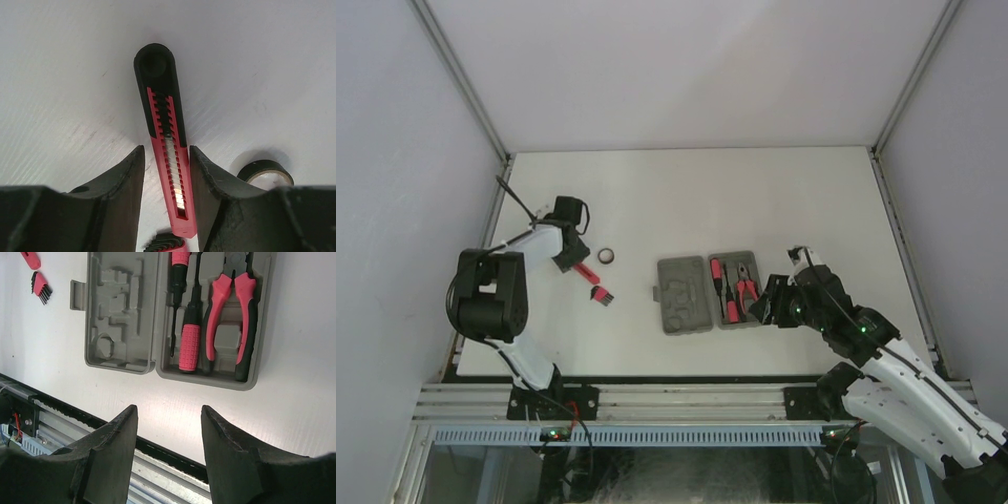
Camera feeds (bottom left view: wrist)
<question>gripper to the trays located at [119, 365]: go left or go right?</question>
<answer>left</answer>
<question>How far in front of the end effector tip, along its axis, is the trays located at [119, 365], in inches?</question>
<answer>5.2</answer>
